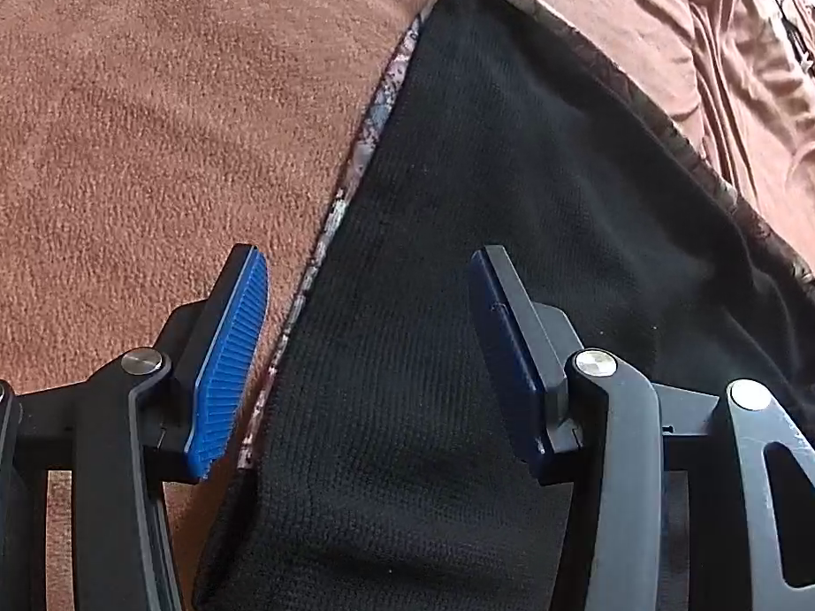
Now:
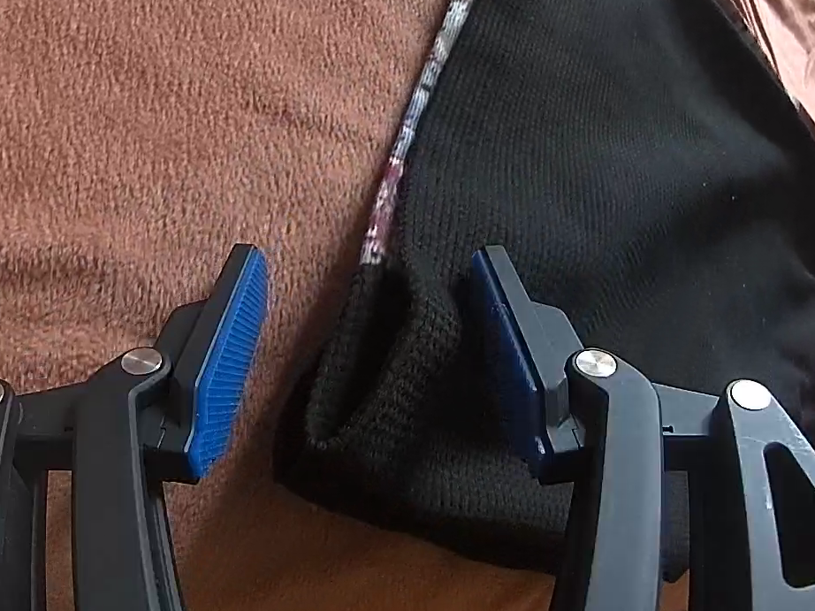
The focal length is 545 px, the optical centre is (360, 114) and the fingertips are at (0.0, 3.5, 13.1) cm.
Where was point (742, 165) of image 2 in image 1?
[664, 290]
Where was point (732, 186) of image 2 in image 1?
[653, 314]
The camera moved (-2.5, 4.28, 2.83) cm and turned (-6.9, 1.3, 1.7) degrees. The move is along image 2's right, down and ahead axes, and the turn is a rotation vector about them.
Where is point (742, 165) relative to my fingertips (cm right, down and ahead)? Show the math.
Match in image 1: (664, 290)
Lens distortion: too large to triangulate
Estimated depth ≈ 23.3 cm
Right of the camera ≈ 20.0 cm
Down from the camera ≈ 2.7 cm
Offset = (right, down, depth) - fingertips = (20.0, 2.7, 23.3) - (0.0, 3.5, 13.1) = (20.0, -0.8, 10.2) cm
Would the fingertips close on that exact spot? no
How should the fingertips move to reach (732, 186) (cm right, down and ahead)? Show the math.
Match in image 1: (653, 314)
Lens distortion: too large to triangulate
Estimated depth ≈ 22.3 cm
Right of the camera ≈ 18.5 cm
Down from the camera ≈ 3.6 cm
Offset = (right, down, depth) - fingertips = (18.5, 3.6, 22.3) - (0.0, 3.5, 13.1) = (18.5, 0.1, 9.2) cm
Would the fingertips close on that exact spot? no
